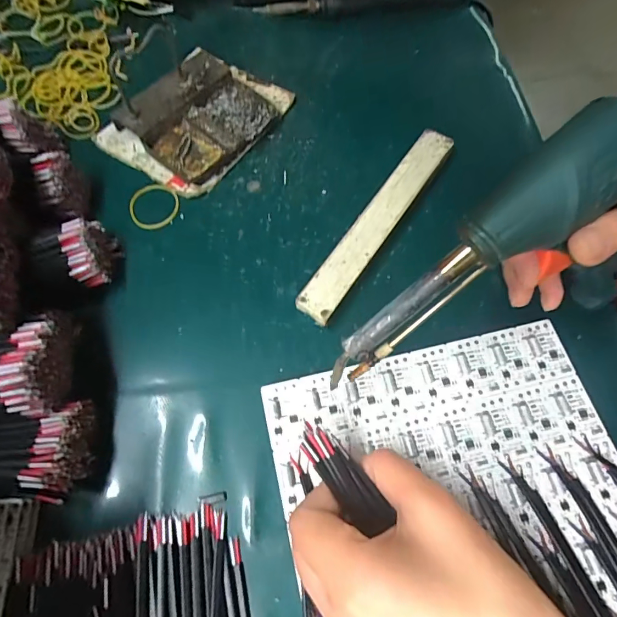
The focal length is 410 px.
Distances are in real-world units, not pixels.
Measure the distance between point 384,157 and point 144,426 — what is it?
0.294 meters

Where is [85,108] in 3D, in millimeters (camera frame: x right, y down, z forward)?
(-207, -186, 378)

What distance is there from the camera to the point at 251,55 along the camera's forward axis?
41.7cm

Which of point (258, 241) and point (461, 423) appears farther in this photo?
point (258, 241)

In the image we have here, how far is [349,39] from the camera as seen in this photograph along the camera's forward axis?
0.419 meters

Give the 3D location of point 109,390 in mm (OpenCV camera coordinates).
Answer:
(-138, 56, 282)

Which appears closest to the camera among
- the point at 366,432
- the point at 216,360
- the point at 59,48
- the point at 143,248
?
the point at 366,432

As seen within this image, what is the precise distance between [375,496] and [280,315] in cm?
14.3

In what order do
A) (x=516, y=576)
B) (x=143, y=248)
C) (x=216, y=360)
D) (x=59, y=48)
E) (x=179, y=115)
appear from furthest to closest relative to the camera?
(x=59, y=48) > (x=179, y=115) > (x=143, y=248) > (x=216, y=360) > (x=516, y=576)

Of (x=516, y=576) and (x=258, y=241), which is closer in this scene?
(x=516, y=576)

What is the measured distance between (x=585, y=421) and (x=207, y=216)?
0.310 meters

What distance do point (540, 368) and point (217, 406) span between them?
218 mm

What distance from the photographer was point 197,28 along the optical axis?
438 mm

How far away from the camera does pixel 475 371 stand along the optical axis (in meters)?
0.271

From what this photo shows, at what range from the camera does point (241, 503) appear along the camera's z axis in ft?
0.832

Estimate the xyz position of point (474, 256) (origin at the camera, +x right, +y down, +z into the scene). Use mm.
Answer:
(82, -26, 202)

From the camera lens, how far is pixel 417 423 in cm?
25.8

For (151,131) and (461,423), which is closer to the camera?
(461,423)

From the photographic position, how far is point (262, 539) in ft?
0.805

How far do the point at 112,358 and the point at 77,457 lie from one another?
0.070 metres

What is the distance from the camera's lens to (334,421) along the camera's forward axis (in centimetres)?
25.9

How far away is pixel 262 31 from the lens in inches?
17.15

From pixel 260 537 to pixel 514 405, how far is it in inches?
7.03
